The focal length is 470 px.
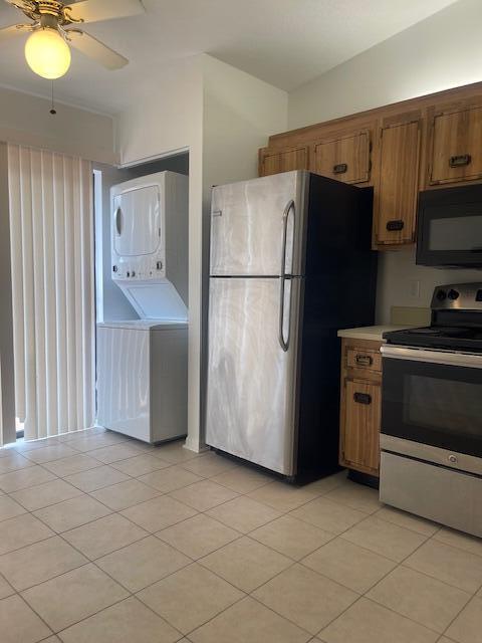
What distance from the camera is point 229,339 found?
2930mm

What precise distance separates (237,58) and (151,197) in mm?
1092

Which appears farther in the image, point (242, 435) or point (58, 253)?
point (58, 253)

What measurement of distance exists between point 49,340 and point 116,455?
1.01 meters

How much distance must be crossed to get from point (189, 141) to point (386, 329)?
1.80 meters

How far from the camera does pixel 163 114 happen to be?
3410mm

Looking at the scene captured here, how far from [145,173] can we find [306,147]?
155 centimetres

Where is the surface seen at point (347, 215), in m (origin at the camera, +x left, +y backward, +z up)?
(-0.63, -2.78, 0.62)

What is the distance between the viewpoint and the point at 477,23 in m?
2.70

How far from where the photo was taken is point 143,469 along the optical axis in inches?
116

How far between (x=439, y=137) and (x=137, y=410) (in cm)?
258

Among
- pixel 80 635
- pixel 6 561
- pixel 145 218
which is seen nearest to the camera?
pixel 80 635

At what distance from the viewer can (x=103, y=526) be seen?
2.22 m

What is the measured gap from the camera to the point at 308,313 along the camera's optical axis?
263 centimetres

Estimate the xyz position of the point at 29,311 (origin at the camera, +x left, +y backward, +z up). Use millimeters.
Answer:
(1507, -3385, 68)

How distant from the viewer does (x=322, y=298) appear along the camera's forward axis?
271cm

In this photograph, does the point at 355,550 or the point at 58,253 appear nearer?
the point at 355,550

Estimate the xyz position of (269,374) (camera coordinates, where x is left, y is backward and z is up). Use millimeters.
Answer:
(-163, -2701, -300)

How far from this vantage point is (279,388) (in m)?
2.65

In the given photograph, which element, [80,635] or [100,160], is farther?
[100,160]

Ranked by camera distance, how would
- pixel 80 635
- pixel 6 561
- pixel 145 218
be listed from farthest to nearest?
pixel 145 218, pixel 6 561, pixel 80 635

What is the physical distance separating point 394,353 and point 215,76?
7.13 ft

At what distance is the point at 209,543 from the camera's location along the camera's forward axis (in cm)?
209
